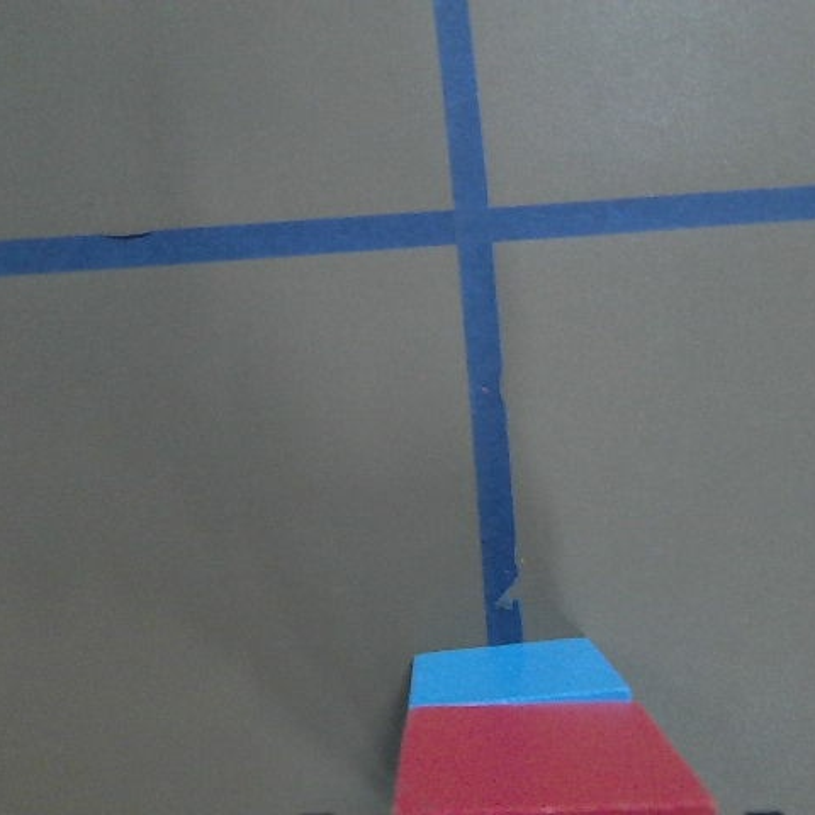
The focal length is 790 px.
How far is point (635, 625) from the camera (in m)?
0.220
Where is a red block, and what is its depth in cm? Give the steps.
Pixel: (596, 756)
Opposite edges: (401, 758), (681, 758)
Size in pixels = 681 - 401 = 280 px
Real size: about 5.0 cm
Distance from the camera = focal length * real size / size in pixels = 790 * 5.0 / 280 = 14.1 cm
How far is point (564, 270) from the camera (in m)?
0.224
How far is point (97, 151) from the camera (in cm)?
22.0
